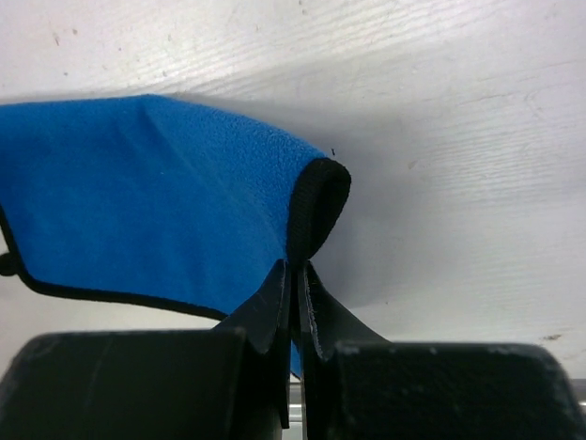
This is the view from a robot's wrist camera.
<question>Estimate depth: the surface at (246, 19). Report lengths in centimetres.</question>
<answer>19.5 cm</answer>
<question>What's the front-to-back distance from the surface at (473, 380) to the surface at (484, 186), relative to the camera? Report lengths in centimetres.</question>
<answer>16.2 cm</answer>
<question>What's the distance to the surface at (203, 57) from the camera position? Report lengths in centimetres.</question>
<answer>20.9 cm</answer>
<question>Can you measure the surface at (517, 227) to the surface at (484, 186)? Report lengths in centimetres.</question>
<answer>2.9 cm</answer>
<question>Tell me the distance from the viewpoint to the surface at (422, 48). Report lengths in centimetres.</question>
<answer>17.8 cm</answer>
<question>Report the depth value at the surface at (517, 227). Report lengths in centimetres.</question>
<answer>19.5 cm</answer>
